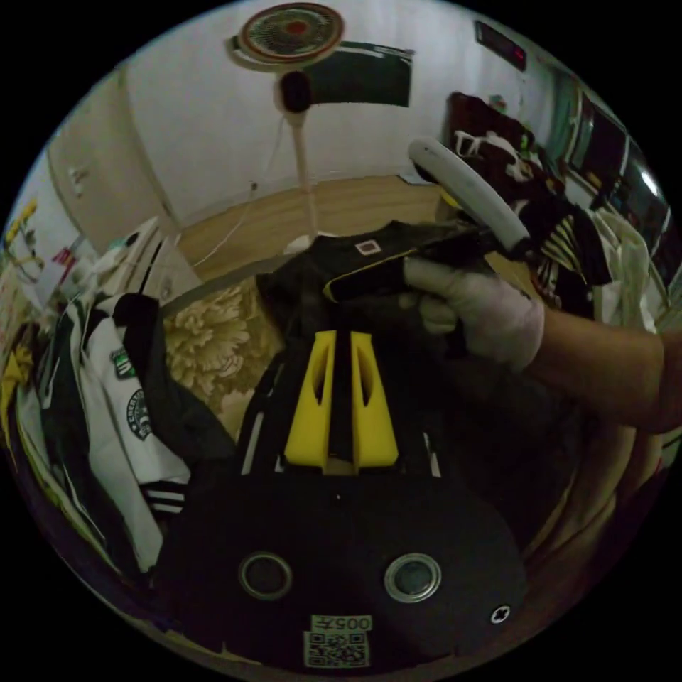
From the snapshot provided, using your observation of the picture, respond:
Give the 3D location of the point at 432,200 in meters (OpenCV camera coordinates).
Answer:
(0.834, -1.359, 1.451)

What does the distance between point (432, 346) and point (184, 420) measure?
1.362 ft

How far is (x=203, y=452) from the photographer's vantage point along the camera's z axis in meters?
0.231

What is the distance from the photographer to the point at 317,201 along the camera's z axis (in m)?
1.392

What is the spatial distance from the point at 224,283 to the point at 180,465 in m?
0.357

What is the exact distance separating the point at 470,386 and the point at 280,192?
2200 millimetres

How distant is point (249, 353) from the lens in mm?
317

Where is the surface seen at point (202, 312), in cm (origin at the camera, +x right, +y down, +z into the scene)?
(-29.3, -7.2, 35.2)

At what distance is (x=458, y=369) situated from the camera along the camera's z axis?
0.947 feet

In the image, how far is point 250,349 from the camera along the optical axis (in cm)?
32.0

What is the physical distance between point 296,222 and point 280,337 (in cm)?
134.0

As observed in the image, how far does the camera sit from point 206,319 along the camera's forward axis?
1.133ft

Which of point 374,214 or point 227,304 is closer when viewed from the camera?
point 227,304

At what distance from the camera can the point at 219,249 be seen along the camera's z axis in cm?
121.1

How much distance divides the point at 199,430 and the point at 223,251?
140.5cm

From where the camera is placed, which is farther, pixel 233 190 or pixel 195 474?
pixel 233 190

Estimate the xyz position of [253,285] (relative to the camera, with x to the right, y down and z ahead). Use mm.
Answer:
(-180, -124, 370)

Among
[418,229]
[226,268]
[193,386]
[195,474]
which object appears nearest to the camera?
[195,474]

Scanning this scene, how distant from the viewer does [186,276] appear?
790 millimetres

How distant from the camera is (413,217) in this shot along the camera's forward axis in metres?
1.298

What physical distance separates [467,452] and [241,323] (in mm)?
429

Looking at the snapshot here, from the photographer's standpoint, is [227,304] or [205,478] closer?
[205,478]

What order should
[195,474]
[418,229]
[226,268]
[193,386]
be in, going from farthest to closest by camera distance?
[226,268]
[418,229]
[193,386]
[195,474]
